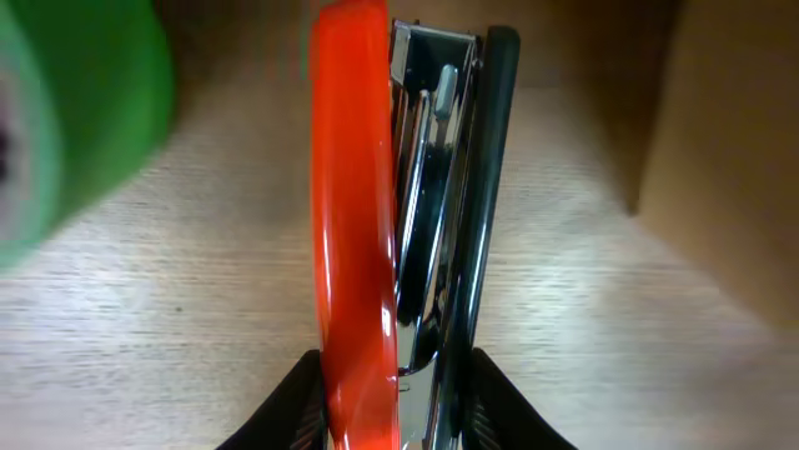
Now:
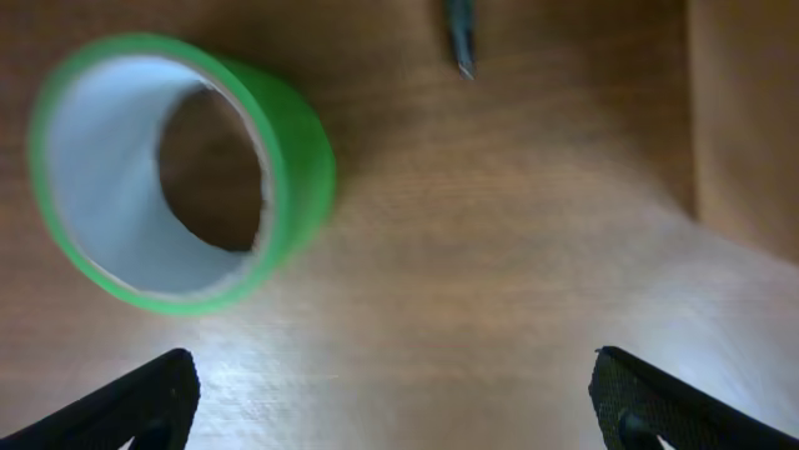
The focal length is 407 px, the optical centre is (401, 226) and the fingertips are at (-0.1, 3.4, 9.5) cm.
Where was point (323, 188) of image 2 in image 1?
[139, 113]
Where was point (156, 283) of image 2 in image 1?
out of view
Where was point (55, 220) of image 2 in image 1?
out of view
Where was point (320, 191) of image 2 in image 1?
[133, 119]
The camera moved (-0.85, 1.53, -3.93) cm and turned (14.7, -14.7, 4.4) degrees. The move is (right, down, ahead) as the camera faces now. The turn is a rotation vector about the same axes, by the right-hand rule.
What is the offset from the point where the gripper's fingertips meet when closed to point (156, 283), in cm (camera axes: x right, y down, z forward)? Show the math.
In image 1: out of view, so can't triangulate
Depth by eye ≈ 14.6 cm
Right of the camera = (x − centre x) × depth ÷ focal length = (156 − 401) × 14.6 ÷ 407 = -8.8 cm
Down from the camera = (y − centre y) × depth ÷ focal length = (283 − 226) × 14.6 ÷ 407 = 2.0 cm
Offset = (right, down, depth) − fingertips = (-8.8, 2.0, 14.6) − (-0.1, 3.4, 9.5) = (-8.7, -1.4, 5.1) cm
Is that point where the fingertips would close? no
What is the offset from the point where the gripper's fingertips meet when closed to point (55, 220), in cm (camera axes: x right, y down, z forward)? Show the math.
In image 1: out of view, so can't triangulate
Depth by eye ≈ 13.6 cm
Right of the camera = (x − centre x) × depth ÷ focal length = (55 − 401) × 13.6 ÷ 407 = -11.6 cm
Down from the camera = (y − centre y) × depth ÷ focal length = (220 − 226) × 13.6 ÷ 407 = -0.2 cm
Offset = (right, down, depth) − fingertips = (-11.6, -0.2, 13.6) − (-0.1, 3.4, 9.5) = (-11.5, -3.6, 4.1) cm
Is that point where the fingertips would close? no
